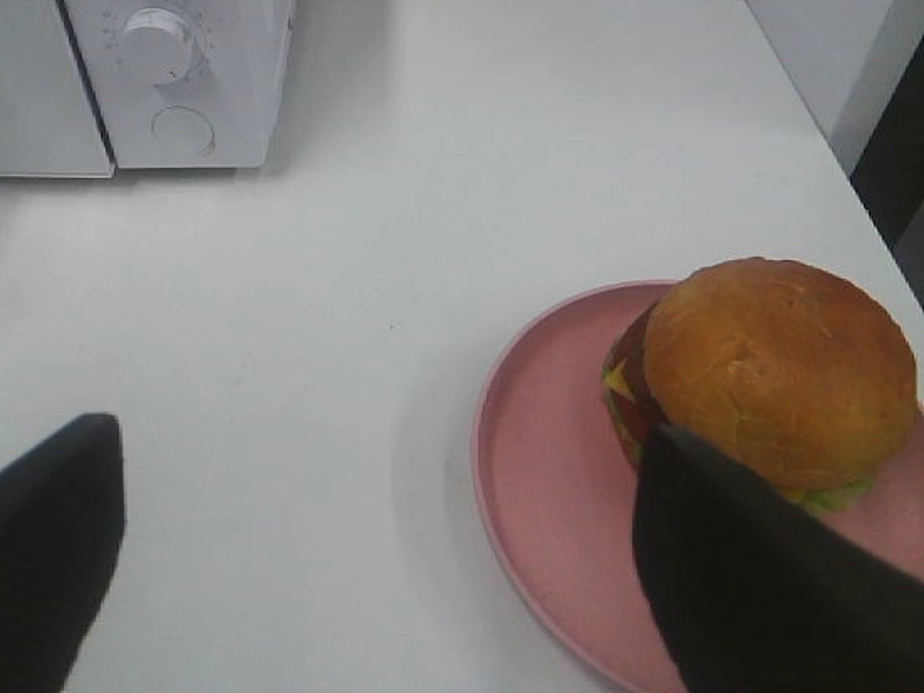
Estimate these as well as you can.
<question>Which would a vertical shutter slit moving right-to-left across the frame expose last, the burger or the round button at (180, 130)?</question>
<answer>the round button</answer>
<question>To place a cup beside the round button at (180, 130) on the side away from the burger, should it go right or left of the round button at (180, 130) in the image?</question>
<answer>left</answer>
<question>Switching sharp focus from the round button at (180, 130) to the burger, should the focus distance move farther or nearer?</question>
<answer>nearer</answer>
